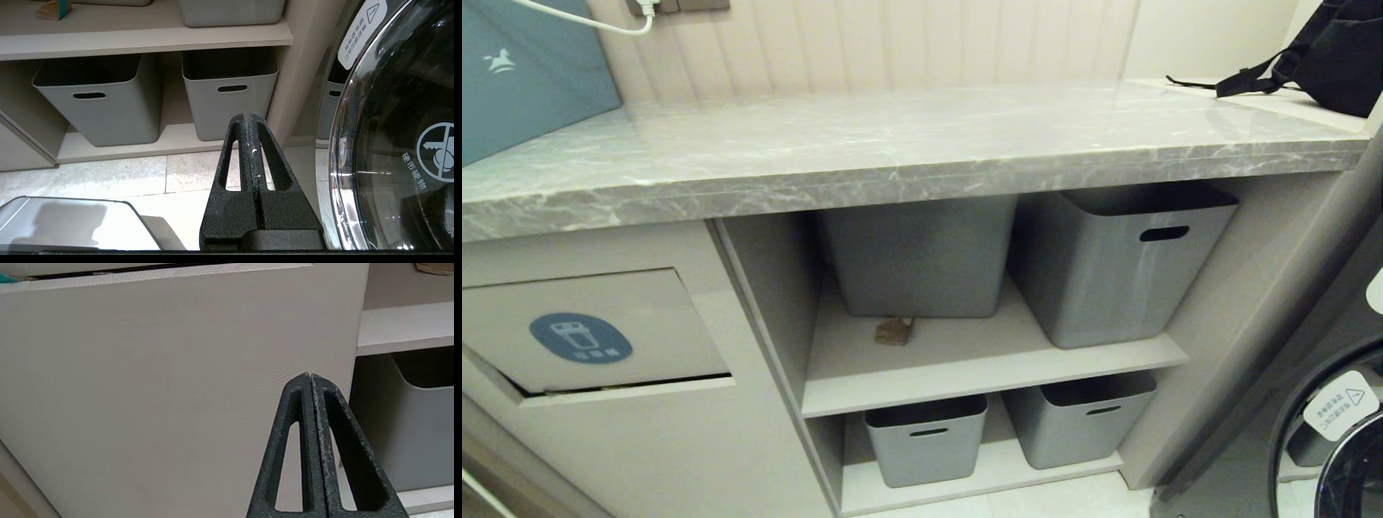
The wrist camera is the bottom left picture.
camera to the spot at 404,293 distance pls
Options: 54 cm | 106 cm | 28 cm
54 cm
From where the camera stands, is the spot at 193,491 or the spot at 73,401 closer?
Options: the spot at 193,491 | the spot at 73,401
the spot at 73,401
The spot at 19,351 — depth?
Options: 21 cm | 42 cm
42 cm
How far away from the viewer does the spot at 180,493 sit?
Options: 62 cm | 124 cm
62 cm
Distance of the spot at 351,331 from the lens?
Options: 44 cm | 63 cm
44 cm
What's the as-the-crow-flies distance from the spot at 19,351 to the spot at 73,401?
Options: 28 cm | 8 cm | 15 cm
8 cm
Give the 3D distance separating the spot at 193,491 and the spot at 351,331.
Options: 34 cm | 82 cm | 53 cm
34 cm
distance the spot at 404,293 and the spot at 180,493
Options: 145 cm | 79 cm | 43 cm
43 cm
